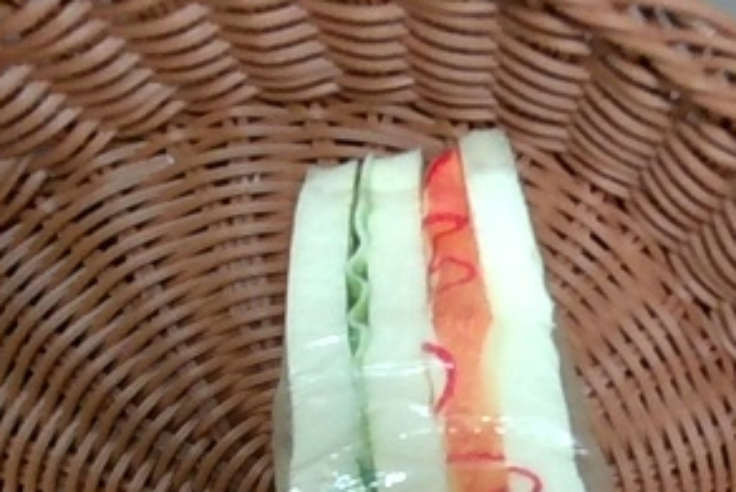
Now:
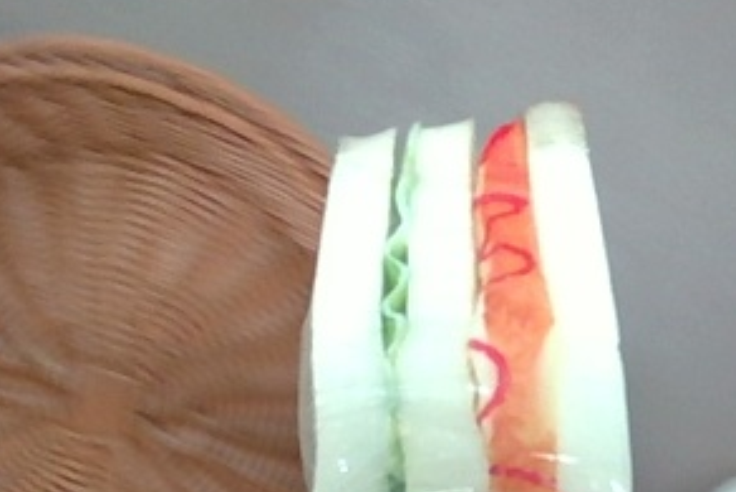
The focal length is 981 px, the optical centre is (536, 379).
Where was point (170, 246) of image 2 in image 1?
hidden
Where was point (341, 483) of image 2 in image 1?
moved
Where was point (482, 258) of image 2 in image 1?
moved
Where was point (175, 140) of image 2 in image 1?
[596, 137]
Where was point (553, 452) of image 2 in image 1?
moved
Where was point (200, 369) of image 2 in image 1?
out of view
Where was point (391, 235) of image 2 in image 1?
moved
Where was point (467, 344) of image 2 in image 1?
moved
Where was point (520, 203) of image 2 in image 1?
moved
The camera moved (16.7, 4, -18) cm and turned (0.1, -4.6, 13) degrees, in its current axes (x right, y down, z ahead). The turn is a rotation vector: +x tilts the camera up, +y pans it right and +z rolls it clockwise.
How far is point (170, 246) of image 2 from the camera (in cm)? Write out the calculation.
Match in image 1: hidden, so can't triangulate
Depth ~ 42.2 cm
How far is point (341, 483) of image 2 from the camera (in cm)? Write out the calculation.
Match in image 1: it moved, so can't triangulate
Depth ~ 14.3 cm
